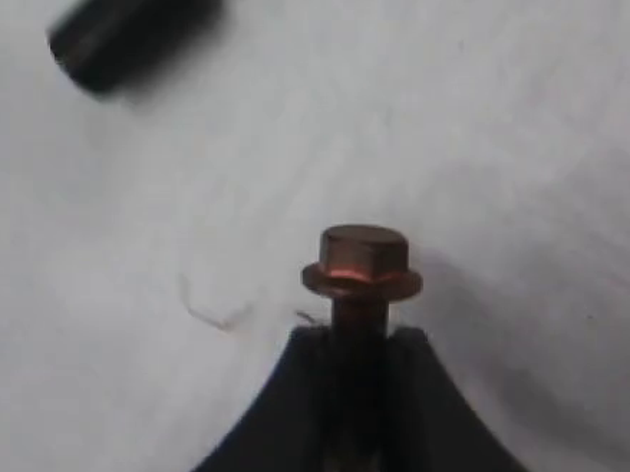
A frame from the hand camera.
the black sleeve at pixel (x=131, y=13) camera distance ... 13cm.
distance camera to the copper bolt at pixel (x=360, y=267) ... 10cm.
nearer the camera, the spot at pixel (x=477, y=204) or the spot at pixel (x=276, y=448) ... The spot at pixel (x=276, y=448).
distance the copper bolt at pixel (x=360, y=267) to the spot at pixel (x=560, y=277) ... 5cm.
